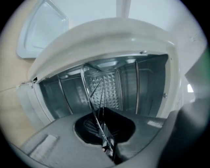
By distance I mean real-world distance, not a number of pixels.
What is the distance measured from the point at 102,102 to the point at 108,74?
0.187 m

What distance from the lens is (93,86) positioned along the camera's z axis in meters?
0.298

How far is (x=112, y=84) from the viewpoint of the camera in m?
0.298

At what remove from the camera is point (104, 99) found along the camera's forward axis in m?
0.316

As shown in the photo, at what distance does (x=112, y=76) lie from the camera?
28.8 cm

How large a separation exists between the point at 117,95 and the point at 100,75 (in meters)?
0.168

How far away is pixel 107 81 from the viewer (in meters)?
0.294

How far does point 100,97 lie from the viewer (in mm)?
314

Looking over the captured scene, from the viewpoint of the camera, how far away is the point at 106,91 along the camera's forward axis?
1.003 feet

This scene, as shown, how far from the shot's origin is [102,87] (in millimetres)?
301

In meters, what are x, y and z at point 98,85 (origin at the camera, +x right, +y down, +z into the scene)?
(-0.030, 0.012, 0.299)

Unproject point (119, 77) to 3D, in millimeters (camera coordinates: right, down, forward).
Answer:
(92, -33, 287)
